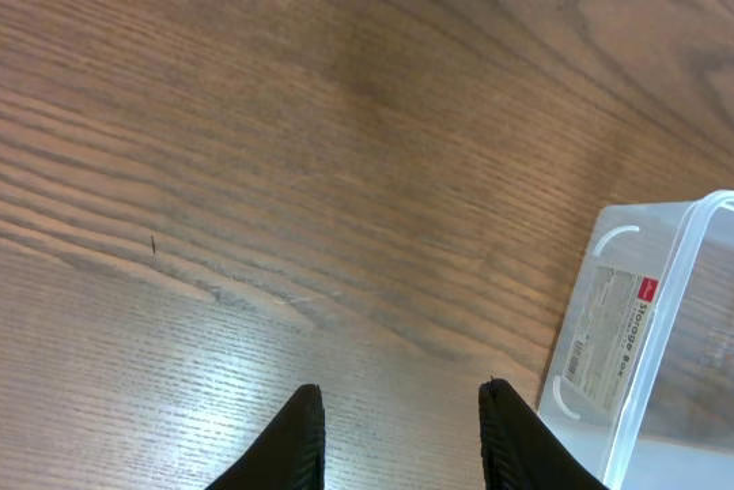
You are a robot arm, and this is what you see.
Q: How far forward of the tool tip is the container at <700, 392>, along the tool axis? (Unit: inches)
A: Looks like 7.6 inches.
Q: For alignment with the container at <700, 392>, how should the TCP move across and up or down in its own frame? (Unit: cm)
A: It's 22.1 centimetres right and 18.6 centimetres down.
